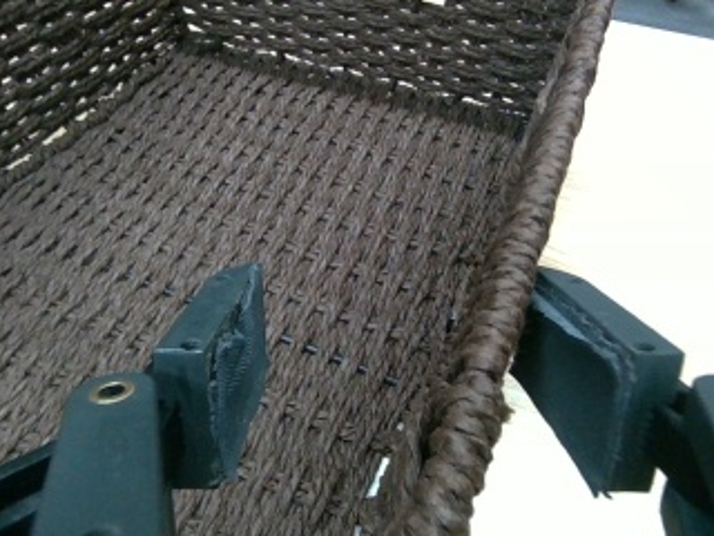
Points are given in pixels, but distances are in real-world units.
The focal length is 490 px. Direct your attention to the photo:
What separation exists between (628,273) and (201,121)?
251 millimetres

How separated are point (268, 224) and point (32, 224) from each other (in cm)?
12.2

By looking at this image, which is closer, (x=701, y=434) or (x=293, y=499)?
(x=701, y=434)

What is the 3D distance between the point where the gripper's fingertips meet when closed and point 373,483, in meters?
0.095

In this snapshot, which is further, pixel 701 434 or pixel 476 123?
pixel 476 123

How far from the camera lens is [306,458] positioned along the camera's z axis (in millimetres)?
181

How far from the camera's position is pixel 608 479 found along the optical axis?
0.073 metres

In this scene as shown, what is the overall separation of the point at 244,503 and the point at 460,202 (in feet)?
0.570

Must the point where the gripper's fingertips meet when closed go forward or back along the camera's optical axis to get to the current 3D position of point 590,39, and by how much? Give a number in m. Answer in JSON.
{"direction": "forward", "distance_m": 0.048}

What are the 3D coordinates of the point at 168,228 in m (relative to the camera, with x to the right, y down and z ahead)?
(-0.097, -0.020, 0.247)

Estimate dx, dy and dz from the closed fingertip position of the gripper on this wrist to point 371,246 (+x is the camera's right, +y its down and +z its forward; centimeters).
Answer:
(0.0, -1.7, 12.8)

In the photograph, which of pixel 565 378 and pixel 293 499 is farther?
pixel 293 499

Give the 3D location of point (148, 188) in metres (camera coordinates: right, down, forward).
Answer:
(-0.113, -0.043, 0.261)

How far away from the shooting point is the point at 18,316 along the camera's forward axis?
0.217 m

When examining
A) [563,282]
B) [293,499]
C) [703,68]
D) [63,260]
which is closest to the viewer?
[563,282]

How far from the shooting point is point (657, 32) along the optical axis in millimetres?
378

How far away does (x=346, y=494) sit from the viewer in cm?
17.4

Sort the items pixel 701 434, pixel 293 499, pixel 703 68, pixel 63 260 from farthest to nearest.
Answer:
pixel 703 68, pixel 63 260, pixel 293 499, pixel 701 434

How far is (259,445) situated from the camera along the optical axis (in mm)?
184

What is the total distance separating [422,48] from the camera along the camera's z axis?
0.282 m

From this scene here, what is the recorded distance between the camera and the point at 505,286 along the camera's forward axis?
8.5 cm

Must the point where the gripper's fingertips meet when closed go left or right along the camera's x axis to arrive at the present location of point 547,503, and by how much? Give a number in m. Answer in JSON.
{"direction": "right", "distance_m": 0.064}

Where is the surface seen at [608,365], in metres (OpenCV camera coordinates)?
(0.037, 0.014, 0.072)

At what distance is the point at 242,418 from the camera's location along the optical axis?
0.080 m

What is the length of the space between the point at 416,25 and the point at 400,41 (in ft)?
0.040

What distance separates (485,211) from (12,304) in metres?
0.233

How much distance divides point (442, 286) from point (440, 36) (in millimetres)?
149
